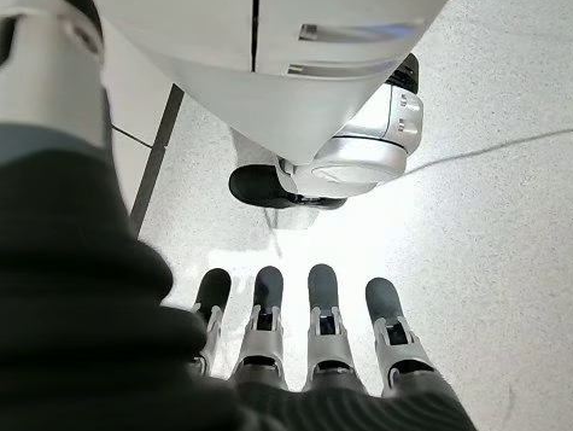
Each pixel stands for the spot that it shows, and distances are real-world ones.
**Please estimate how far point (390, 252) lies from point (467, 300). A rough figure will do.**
14 centimeters

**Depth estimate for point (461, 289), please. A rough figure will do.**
56 centimeters

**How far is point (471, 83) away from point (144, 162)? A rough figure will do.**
51 centimeters

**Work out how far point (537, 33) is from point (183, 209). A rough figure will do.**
62 centimeters

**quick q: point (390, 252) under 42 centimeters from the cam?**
no

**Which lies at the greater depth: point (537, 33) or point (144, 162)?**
point (537, 33)

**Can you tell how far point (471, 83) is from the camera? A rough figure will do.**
58 centimeters

